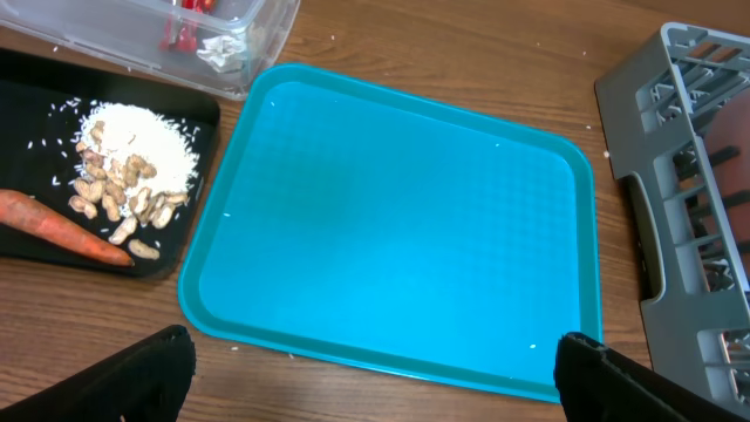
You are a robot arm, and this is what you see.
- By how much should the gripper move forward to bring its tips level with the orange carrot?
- 0.199 m more.
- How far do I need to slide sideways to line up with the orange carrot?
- Something like 0.280 m left.
